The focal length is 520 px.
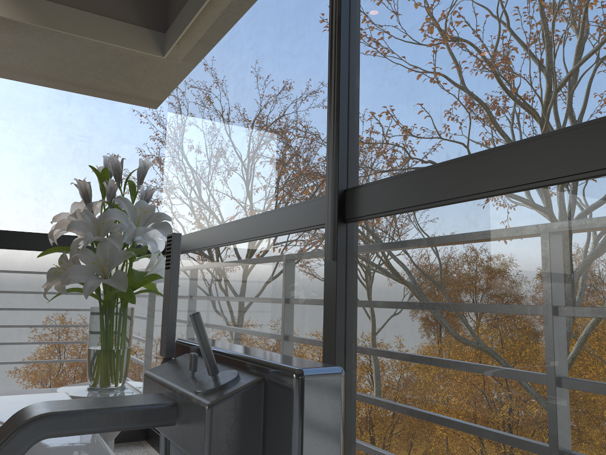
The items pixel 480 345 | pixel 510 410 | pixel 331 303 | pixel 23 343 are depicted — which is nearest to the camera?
pixel 331 303

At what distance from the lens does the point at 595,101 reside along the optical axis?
2394 mm

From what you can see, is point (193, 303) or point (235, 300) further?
point (193, 303)

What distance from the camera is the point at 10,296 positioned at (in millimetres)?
4615

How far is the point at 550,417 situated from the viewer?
3.50 metres

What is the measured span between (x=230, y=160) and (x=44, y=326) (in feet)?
17.2

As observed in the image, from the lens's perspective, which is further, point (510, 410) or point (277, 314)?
point (510, 410)

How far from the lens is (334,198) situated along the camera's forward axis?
56.5 inches

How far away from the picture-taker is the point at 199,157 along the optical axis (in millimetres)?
4512

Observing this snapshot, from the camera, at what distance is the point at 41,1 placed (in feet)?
9.21

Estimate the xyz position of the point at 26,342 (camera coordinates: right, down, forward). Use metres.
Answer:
(-4.07, 1.77, 7.73)

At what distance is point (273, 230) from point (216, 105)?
9.49 ft

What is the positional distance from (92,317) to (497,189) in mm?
1306

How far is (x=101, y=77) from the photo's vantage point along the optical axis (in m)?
8.59

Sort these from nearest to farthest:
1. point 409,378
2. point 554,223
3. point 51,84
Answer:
point 554,223
point 51,84
point 409,378

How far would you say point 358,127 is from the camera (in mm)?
4822

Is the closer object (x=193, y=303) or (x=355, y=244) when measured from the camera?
(x=355, y=244)

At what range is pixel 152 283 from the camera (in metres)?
1.96

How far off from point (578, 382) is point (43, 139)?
4.95 metres

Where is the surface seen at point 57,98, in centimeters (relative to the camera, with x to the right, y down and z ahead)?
(-247, -125, 528)

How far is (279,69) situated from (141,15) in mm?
1011

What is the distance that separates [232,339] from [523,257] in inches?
744

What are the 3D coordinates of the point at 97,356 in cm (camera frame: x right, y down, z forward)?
(-65, 42, 166)
